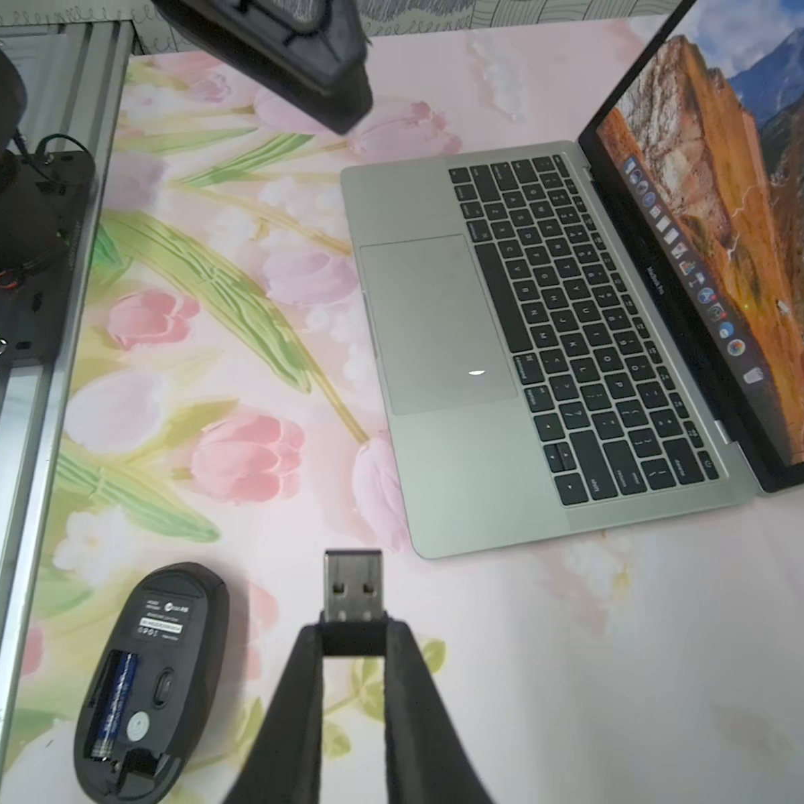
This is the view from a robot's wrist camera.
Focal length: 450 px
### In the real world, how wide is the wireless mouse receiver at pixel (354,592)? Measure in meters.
About 0.012 m across.

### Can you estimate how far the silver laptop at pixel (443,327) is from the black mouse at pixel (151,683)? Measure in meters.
Close to 0.262 m.

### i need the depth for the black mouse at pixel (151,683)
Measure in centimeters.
That's 21.6 cm.

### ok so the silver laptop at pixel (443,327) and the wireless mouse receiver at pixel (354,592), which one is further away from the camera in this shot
Probably the silver laptop.

